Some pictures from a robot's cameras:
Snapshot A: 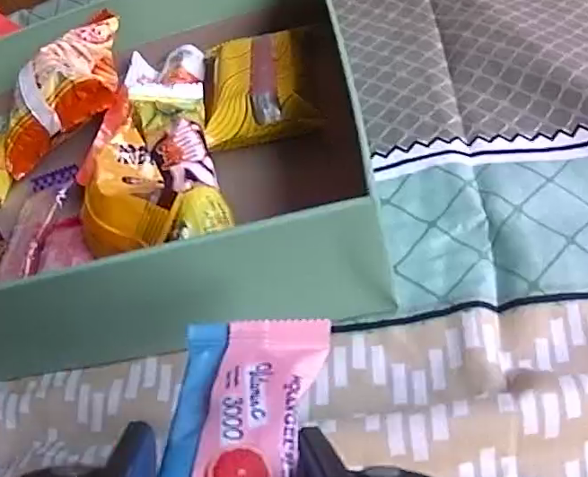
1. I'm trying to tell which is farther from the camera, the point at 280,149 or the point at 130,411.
the point at 280,149
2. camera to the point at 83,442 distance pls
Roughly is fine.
249 millimeters
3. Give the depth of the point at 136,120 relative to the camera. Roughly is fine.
326 millimeters
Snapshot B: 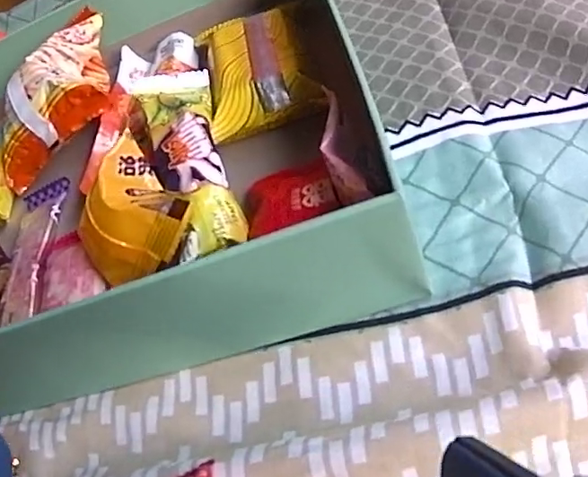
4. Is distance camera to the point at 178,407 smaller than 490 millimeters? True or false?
true
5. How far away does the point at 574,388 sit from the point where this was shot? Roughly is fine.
189 millimeters
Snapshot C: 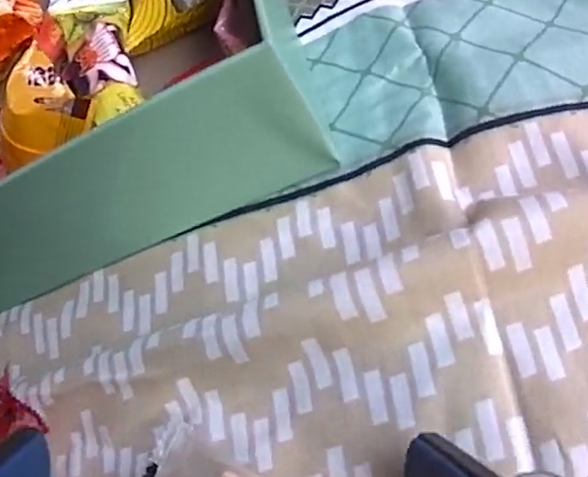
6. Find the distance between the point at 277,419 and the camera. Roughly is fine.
188 millimeters
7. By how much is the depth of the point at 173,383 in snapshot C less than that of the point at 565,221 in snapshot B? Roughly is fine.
40 millimeters
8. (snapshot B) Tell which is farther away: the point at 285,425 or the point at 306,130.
the point at 306,130
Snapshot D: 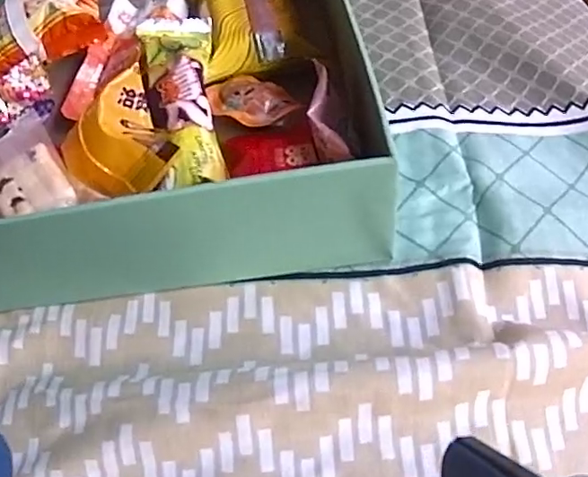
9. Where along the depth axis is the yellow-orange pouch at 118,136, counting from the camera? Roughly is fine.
270 millimeters
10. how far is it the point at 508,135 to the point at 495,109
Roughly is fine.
19 millimeters
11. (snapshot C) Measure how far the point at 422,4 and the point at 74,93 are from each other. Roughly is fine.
153 millimeters
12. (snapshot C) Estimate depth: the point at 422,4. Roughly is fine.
257 millimeters
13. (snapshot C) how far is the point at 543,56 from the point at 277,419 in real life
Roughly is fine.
153 millimeters
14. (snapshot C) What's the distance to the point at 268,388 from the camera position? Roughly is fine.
194 millimeters
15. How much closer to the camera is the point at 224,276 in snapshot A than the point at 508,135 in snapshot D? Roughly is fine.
82 millimeters
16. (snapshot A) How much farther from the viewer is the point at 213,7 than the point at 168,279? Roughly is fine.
174 millimeters
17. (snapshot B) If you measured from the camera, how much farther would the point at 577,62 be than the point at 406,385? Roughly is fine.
59 millimeters
